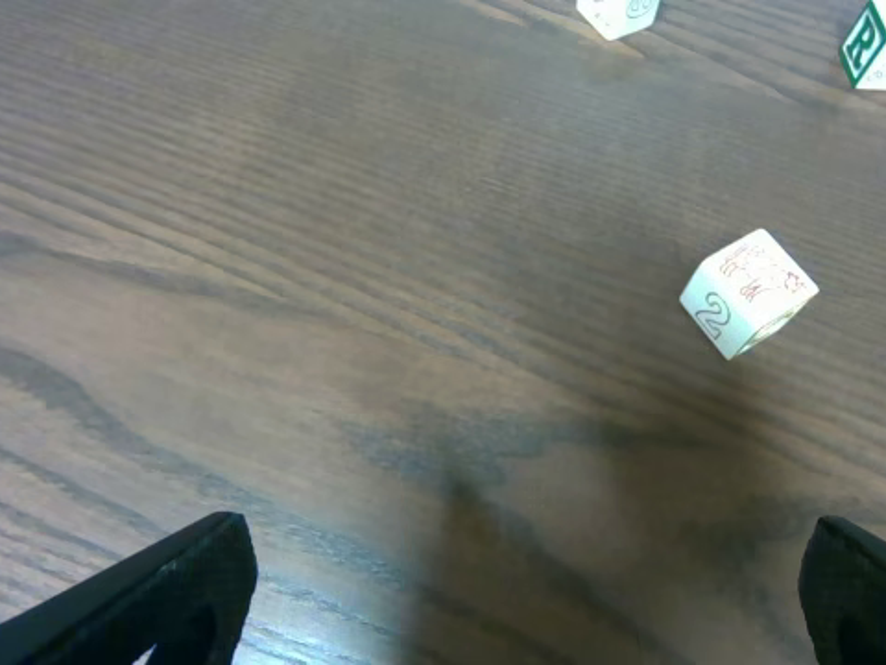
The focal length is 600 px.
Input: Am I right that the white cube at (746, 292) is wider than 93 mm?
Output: No
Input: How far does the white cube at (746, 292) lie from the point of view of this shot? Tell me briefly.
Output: Approximately 206 mm.
